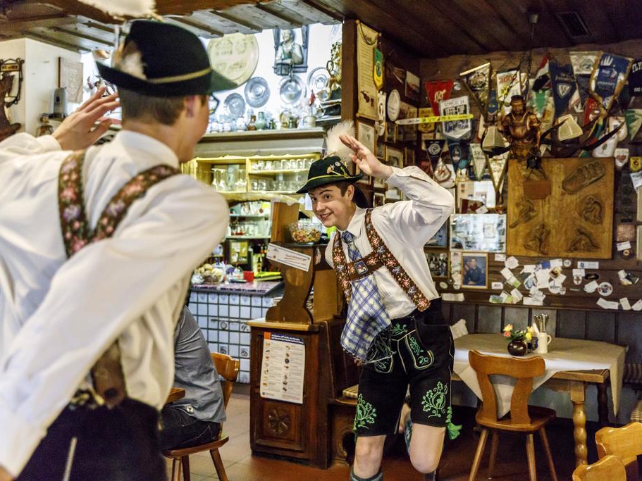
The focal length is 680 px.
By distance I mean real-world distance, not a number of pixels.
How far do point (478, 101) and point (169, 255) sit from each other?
5163 millimetres

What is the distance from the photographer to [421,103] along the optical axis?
20.6ft

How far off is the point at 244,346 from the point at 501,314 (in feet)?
8.59

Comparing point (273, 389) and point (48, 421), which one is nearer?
point (48, 421)

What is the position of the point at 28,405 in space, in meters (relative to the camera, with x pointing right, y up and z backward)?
(-0.50, -0.28, -1.18)

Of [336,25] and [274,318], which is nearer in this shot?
[274,318]

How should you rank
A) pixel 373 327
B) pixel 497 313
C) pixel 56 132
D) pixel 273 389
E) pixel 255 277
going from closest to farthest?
pixel 56 132 → pixel 373 327 → pixel 273 389 → pixel 497 313 → pixel 255 277

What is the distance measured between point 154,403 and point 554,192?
4900 millimetres

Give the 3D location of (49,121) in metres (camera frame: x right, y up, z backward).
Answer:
(-2.30, 1.01, -5.81)

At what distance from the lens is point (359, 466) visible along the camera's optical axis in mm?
3413

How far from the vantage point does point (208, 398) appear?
3335 millimetres

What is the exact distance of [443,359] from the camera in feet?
11.1

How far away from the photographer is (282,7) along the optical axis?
473cm

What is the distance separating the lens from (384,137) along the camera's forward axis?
566 centimetres

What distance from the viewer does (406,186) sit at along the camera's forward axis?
3.20 m

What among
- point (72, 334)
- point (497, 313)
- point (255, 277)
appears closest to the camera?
point (72, 334)

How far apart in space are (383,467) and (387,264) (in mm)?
1985

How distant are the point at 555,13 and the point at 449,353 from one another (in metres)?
2.83

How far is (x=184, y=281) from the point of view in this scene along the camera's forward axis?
1467 mm

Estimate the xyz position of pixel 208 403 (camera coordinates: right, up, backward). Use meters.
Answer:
(-0.55, -0.80, -3.35)

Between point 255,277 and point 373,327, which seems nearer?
point 373,327

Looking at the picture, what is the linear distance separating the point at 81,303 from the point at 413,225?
229 centimetres

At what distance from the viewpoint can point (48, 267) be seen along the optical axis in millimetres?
1393
